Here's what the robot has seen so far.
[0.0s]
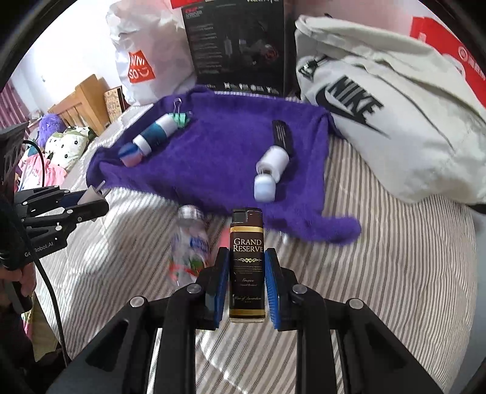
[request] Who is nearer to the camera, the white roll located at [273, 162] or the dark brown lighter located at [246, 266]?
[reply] the dark brown lighter
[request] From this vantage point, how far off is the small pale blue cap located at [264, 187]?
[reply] 7.6 inches
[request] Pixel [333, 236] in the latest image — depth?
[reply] 6.0 inches
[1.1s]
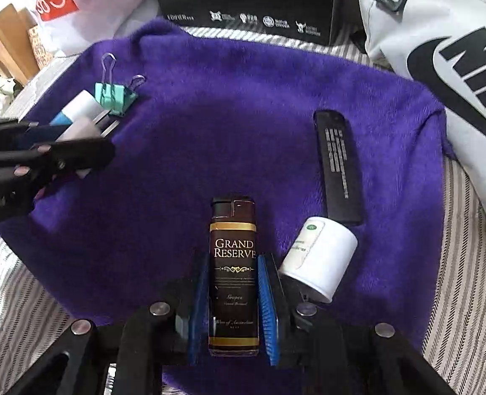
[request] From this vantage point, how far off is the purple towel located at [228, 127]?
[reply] 6.9 inches
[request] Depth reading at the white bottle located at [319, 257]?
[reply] 4.1 inches
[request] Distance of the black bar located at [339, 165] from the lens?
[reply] 5.6 inches
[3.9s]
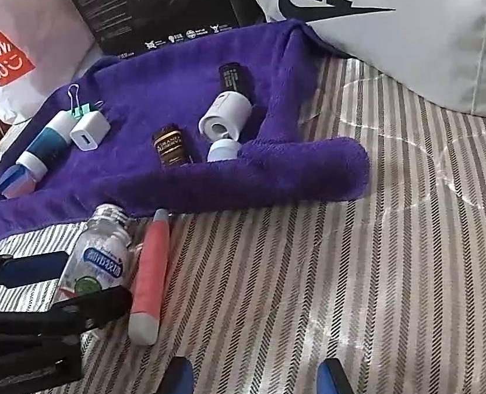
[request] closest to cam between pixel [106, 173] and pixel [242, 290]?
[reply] pixel [242, 290]
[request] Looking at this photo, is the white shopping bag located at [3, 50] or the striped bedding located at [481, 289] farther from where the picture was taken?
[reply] the white shopping bag
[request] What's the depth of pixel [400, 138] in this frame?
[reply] 8.8 inches
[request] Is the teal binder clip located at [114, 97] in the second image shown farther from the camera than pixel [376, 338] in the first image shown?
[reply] yes
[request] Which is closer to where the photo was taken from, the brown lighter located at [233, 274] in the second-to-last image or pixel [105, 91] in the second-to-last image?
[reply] the brown lighter located at [233, 274] in the second-to-last image
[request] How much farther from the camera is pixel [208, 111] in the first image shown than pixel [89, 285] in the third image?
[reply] 5.2 inches
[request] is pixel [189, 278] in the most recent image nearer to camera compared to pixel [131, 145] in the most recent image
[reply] yes
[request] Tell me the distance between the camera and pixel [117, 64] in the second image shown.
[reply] 8.3 inches
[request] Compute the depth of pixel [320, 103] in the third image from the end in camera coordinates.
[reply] 9.9 inches
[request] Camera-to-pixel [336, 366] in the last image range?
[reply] 4.1 inches
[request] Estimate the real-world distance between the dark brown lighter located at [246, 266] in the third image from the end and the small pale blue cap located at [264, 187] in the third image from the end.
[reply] 3.9 inches
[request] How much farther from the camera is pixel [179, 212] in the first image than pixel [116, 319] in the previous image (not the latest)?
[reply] 2.4 inches
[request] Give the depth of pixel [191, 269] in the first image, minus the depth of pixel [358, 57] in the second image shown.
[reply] -2.6 inches
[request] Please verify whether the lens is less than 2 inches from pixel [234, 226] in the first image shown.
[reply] no
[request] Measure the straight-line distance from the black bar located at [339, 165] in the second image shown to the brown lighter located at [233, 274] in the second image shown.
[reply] 3.4 inches
